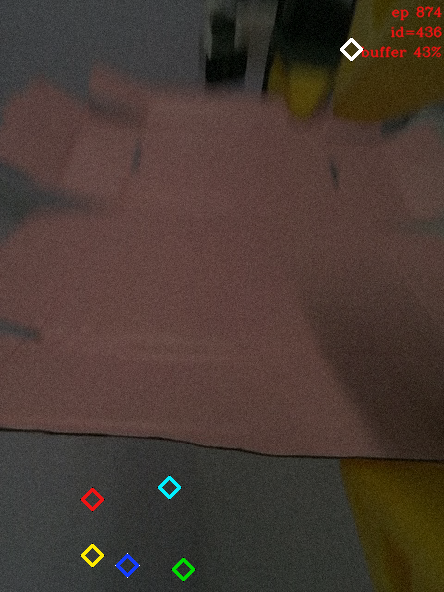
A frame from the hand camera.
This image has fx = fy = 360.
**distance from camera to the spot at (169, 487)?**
roughly 667 mm

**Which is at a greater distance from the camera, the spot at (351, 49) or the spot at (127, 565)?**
the spot at (127, 565)

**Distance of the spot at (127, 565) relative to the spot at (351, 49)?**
roughly 640 mm

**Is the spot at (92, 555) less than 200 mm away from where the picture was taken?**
no

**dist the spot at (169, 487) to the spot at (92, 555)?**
roughly 196 mm

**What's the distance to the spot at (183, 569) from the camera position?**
roughly 556 mm

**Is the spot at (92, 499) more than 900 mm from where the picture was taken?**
no

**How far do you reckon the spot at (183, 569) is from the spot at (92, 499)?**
roughly 181 mm

